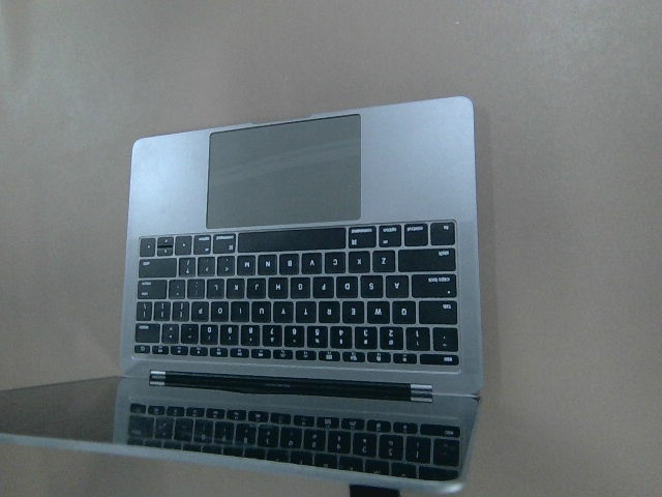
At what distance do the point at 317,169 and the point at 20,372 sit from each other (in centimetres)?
36.1

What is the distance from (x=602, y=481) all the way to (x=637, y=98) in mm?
255

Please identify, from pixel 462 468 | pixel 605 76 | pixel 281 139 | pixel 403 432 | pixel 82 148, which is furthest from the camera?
pixel 82 148

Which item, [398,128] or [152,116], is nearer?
[398,128]

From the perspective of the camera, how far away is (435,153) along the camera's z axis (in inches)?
14.07

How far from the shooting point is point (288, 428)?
0.291 m

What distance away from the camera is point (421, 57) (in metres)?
0.377

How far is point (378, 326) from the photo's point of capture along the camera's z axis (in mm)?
355

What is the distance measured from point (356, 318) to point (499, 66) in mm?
216

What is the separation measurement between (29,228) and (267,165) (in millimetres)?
276

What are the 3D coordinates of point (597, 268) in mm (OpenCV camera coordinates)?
(178, 15, 320)

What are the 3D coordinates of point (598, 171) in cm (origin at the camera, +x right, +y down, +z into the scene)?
(18.2, -5.2, 32.7)

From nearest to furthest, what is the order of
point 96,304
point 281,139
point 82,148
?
point 281,139
point 96,304
point 82,148

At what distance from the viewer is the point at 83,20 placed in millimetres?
502

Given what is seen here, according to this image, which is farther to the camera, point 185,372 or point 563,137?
point 185,372

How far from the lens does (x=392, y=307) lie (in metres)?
0.353

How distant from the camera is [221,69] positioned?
43.6 cm

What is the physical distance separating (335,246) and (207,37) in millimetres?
240

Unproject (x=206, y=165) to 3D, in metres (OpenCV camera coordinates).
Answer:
(-0.111, -0.072, 0.421)

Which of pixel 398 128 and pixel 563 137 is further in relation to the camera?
pixel 398 128

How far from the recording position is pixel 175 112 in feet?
1.471

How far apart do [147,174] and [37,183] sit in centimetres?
14.5

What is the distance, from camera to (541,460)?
31.8 cm
